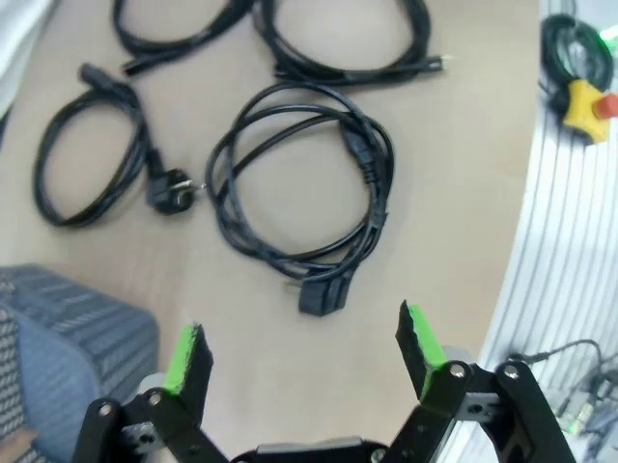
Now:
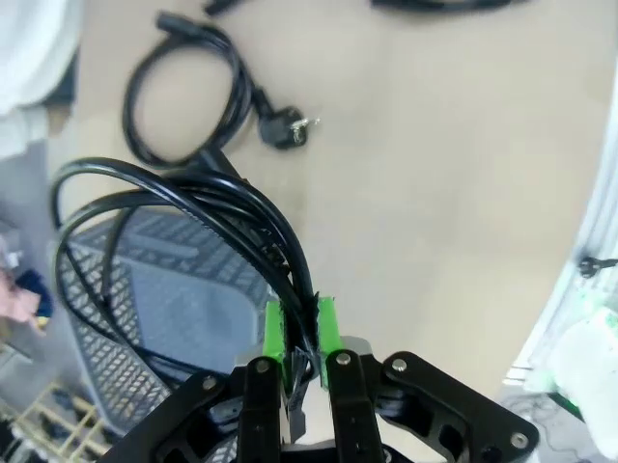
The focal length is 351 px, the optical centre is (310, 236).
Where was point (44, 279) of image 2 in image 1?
out of view
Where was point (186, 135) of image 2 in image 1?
[84, 192]
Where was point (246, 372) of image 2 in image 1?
on the gripper
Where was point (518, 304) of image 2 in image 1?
hidden
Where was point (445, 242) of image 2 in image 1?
[337, 331]
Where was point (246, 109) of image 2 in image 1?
[138, 169]
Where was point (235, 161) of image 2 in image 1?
[122, 225]
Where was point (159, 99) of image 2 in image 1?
[68, 152]
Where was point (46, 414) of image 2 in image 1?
out of view
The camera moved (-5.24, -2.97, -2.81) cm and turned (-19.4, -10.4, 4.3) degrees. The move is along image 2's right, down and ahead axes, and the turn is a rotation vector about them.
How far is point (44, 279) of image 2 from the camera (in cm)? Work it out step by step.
Same point in image 1: out of view, so can't triangulate
Depth ~ 185.0 cm
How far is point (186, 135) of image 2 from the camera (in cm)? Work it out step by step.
Same point in image 1: (84, 192)
Lens distortion: too large to triangulate
Depth ~ 33.9 cm
